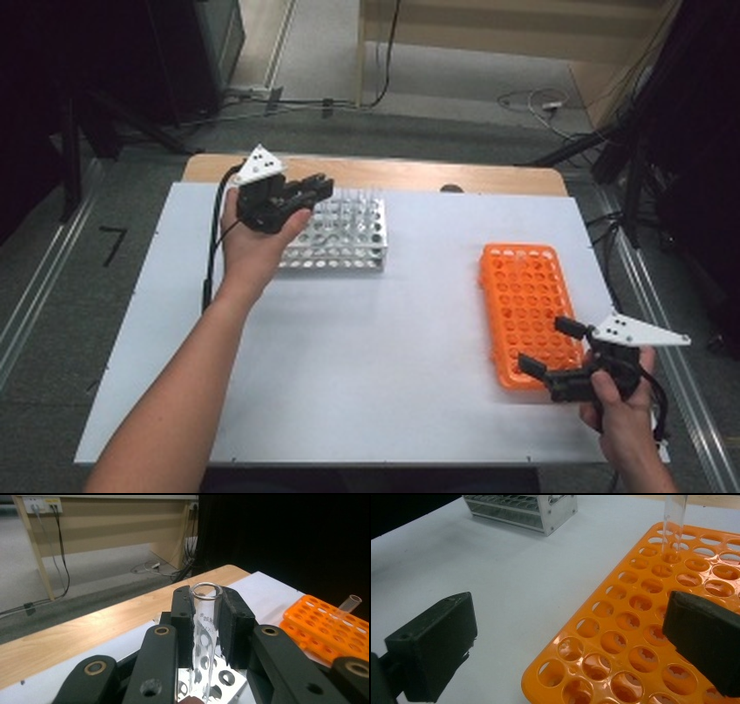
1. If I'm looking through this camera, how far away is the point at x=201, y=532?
1.41 meters.
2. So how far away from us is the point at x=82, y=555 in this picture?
2.03 meters.
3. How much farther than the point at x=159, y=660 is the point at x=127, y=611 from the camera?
0.34 meters.
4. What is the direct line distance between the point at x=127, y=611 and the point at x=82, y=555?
1.97 meters.
